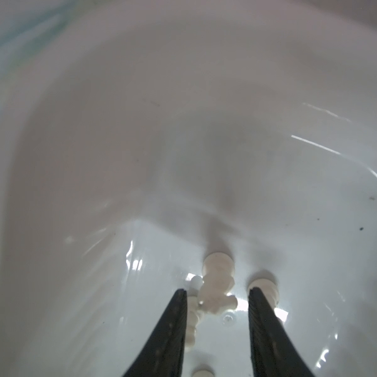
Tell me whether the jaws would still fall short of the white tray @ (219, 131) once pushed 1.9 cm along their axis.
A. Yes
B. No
A
